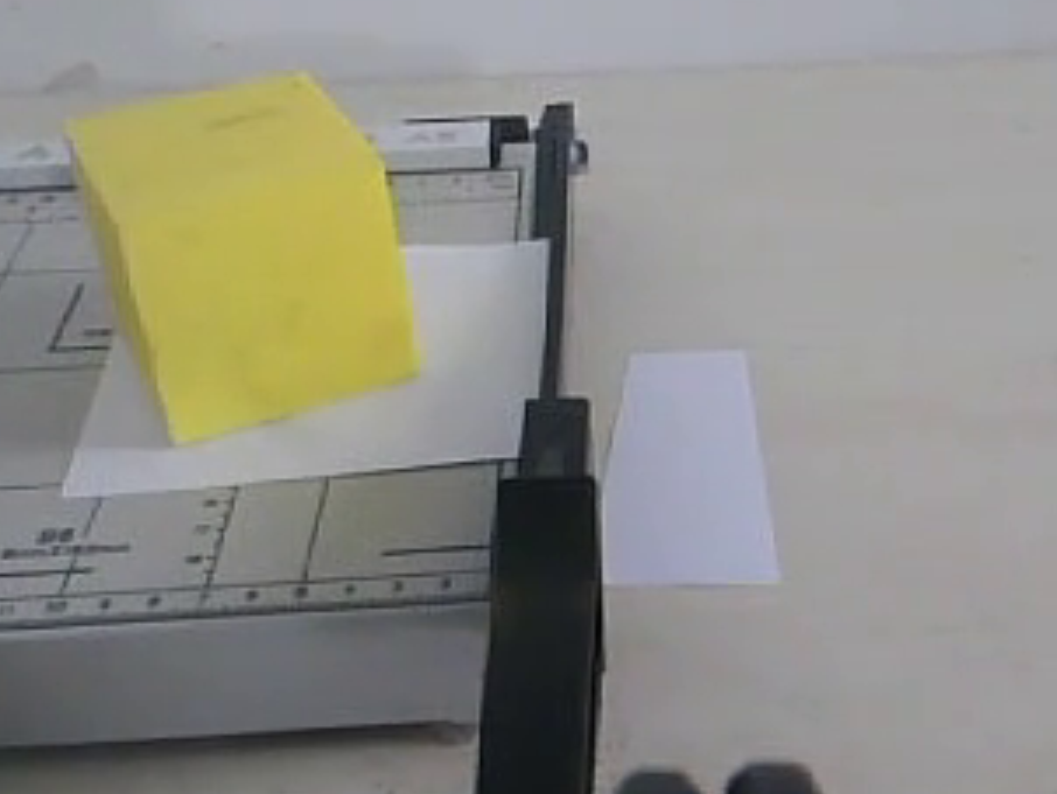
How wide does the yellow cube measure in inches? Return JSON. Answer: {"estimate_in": 2.5}
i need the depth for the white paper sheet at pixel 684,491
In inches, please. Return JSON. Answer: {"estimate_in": 17.8}
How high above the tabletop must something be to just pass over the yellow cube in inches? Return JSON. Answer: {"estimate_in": 3.9}
